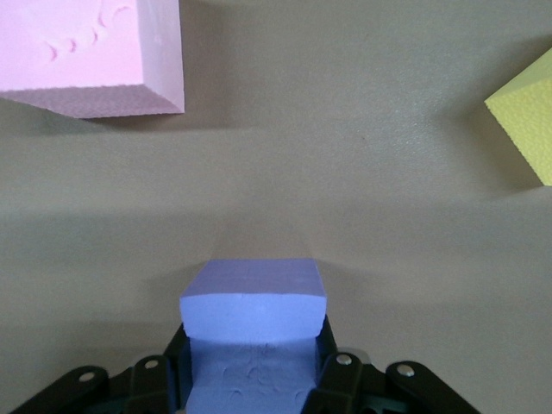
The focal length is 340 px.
**I want to know how far the spot at column 220, row 268 is from the camera.**
~17.2 cm

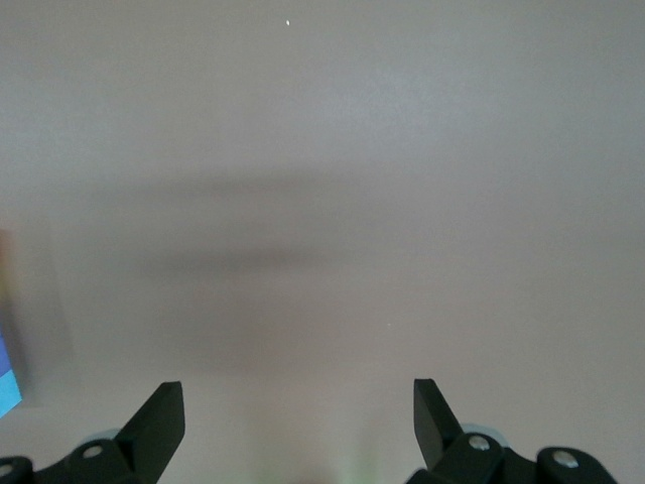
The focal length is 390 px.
**I want to know how far the spot at column 429, row 304 is from the camera.**
~60.7 cm

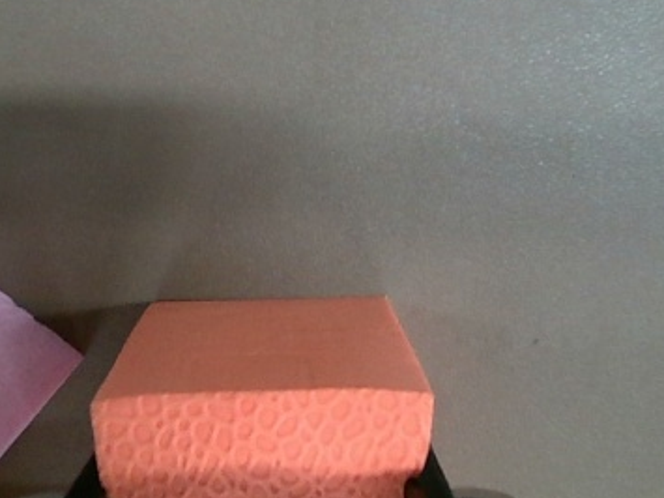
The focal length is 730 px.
**I want to know how far the spot at column 12, row 268 is from the camera.**
~18.2 cm

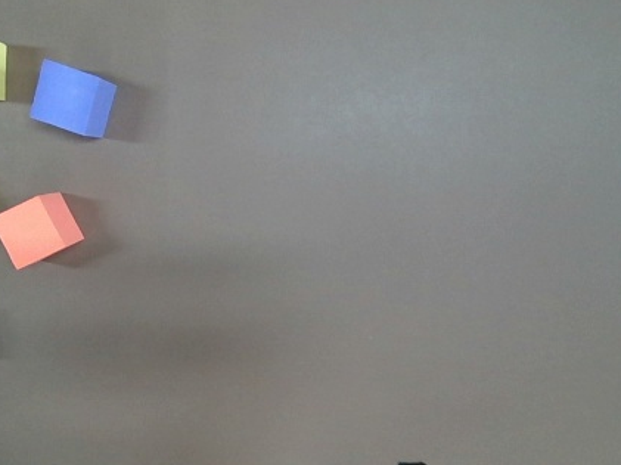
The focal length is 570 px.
**I want to know how far the spot at column 378, row 324 is from the camera.**
~67.0 cm

